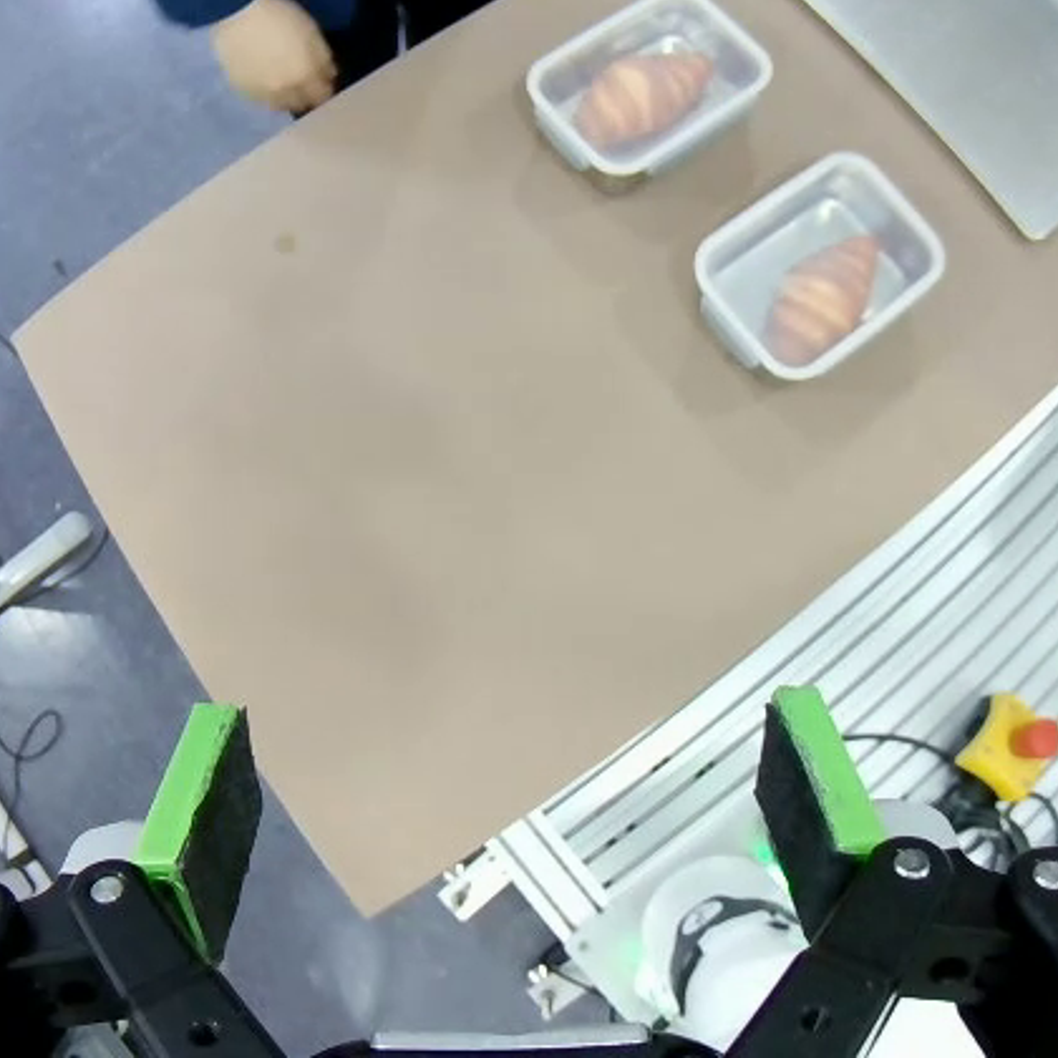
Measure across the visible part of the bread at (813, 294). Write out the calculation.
Physical size ≈ 6.9 cm
Opposite edges: (783, 282), (863, 314)
Size in the image = sqrt((863 - 783)^2 + (314 - 282)^2) = 86 px
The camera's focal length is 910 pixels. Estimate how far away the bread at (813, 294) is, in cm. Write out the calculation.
Depth = focal length * physical size / size in the image = 910 * 6.9 / 86 = 73.0 cm
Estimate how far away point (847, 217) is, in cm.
73.2
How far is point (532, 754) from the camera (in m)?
0.668
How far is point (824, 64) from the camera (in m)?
0.769
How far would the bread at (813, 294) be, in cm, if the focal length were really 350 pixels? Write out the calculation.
Depth = focal length * physical size / size in the image = 350 * 6.9 / 86 = 28.1 cm
